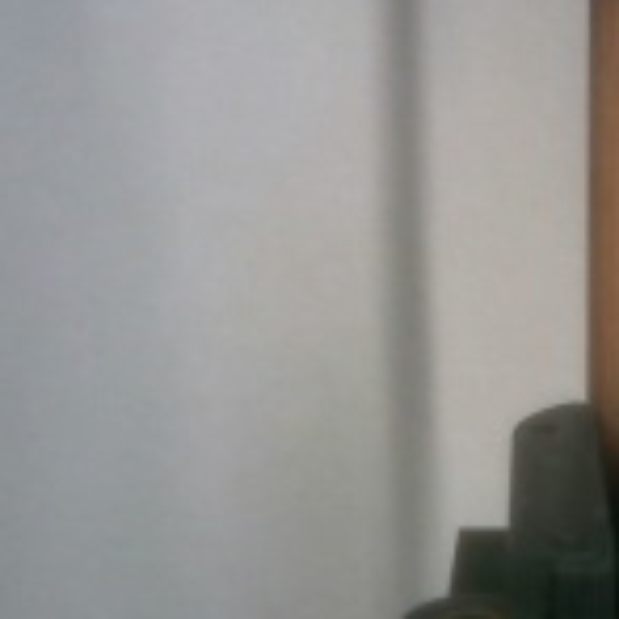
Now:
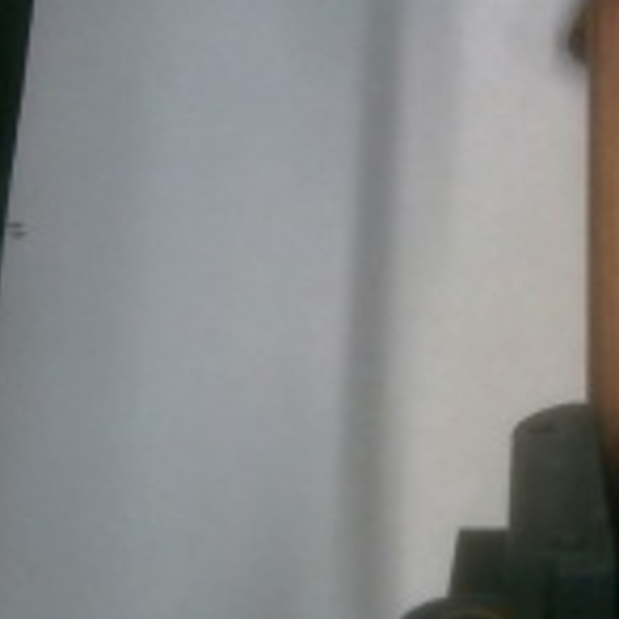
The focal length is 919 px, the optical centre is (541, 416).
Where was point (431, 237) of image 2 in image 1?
[233, 143]
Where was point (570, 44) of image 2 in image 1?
out of view
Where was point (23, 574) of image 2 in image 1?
out of view
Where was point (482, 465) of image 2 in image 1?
[319, 380]
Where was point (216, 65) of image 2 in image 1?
out of view
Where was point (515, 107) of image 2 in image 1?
out of view
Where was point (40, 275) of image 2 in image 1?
out of view
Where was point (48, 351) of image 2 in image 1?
out of view
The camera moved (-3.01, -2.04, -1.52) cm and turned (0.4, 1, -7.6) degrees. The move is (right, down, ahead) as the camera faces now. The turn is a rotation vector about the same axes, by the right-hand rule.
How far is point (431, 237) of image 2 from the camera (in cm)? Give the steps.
In image 1: (233, 143)
Lens distortion: small
Without the rotation = (233, 143) rotated by (-0.4, -1, 7.6) degrees = (254, 109)
Shift in x = 254 - 431 = -177 px
Pixels from centre = 254 - 541 = -287 px
Depth = (focal length · move right - pixels from centre · move ahead) / shift = (919 · (-3.01) - (-287) · (-1.52)) / (-177) = (-2766.19 - 436.24) / (-177) = -3202.43 / (-177) = 18.1 cm
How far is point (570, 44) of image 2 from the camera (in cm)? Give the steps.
In image 1: out of view, so can't triangulate
Depth ≈ 18.9 cm
